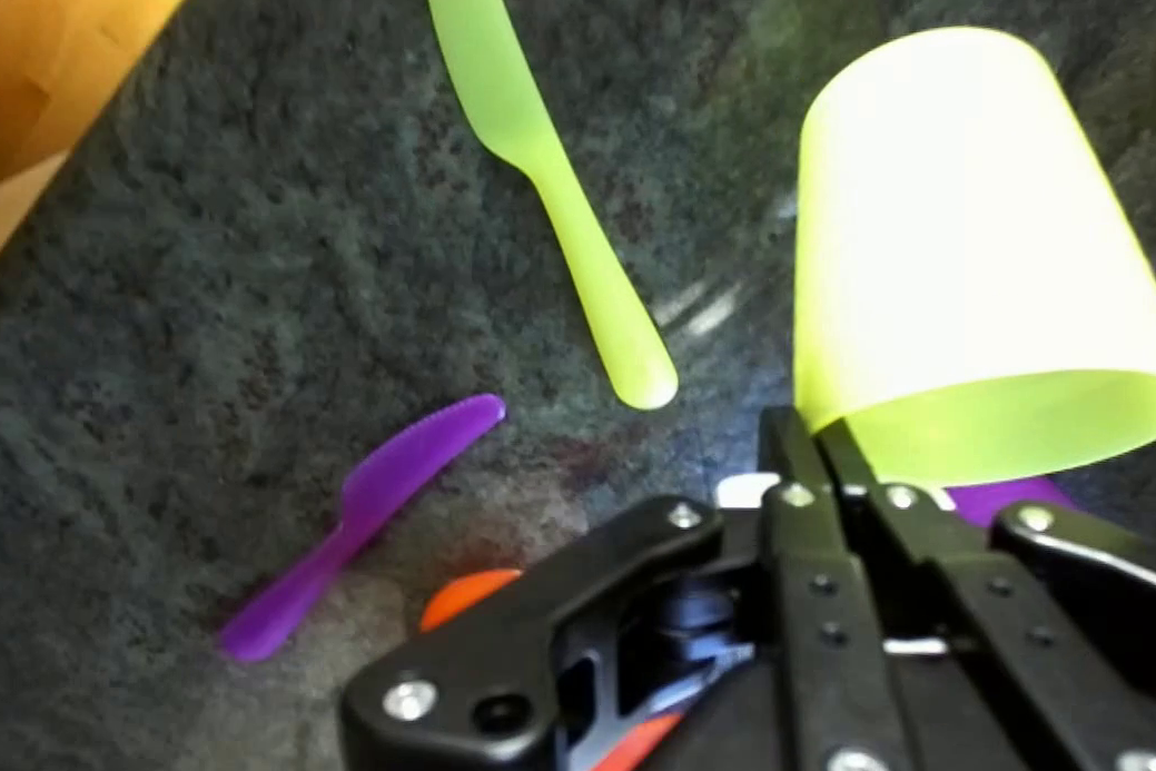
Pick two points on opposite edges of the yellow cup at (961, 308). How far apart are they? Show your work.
True size ≈ 10.4 cm
Edge pixels: (848, 66), (1039, 474)
Size in the image = √((1039 - 848)² + (474 - 66)²) = 450 px
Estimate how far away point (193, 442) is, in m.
0.293
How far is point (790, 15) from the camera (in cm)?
22.7
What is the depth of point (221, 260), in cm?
25.7
